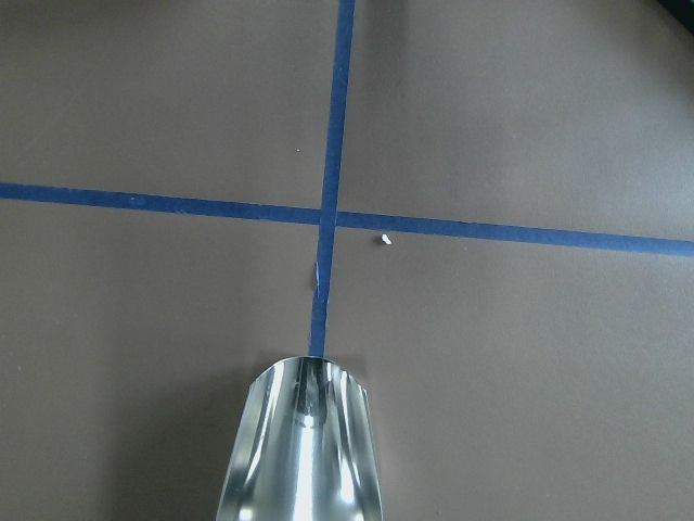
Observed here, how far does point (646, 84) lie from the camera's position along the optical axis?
12.87 inches

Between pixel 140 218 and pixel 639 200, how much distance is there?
1.054ft

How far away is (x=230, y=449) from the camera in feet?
1.05

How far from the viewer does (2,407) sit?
31.2cm

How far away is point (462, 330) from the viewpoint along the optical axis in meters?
0.32

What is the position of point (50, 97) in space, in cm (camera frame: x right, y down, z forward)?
(-18.5, -10.0, 31.0)

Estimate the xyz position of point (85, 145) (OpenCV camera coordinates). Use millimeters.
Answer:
(-164, -70, 312)

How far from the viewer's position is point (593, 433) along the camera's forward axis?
1.082 ft

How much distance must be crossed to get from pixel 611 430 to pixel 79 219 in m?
0.37

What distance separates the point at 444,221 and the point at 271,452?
176mm

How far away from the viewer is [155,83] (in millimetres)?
313

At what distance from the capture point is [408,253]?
0.32 meters

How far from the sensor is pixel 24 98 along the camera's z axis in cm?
30.9

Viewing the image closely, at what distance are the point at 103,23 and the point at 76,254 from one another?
0.475 feet

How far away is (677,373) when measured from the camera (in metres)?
0.33

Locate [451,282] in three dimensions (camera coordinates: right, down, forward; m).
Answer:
(0.067, 0.015, 0.323)

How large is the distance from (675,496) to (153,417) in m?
0.35

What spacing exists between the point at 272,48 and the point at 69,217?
0.542 ft

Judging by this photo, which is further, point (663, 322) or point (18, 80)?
point (663, 322)
